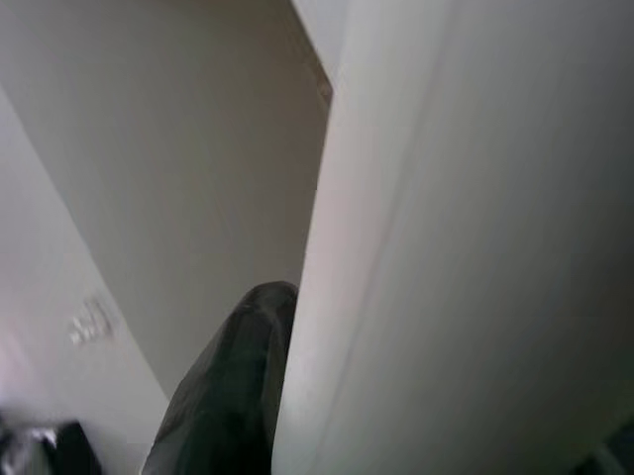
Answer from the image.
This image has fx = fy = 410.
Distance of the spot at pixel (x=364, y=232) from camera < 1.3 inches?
No

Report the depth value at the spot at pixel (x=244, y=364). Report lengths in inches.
2.4 inches

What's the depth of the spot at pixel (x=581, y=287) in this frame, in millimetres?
44 millimetres

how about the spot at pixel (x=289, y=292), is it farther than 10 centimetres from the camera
No

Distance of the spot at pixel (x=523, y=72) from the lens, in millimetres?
41 millimetres

